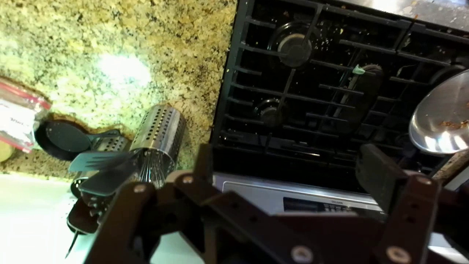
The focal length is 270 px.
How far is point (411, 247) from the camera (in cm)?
7.1
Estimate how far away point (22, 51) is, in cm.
65.7
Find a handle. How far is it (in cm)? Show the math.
Location: (113, 133)
Edges: (88, 137), (120, 132)
Apparent size = √((120 − 88)² + (137 − 132)²) = 32 px
True size ≈ 9.6 cm
Distance = focal length × true size ÷ apparent size = 270 × 9.6 ÷ 32 = 81.0 cm
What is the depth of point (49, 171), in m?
0.81
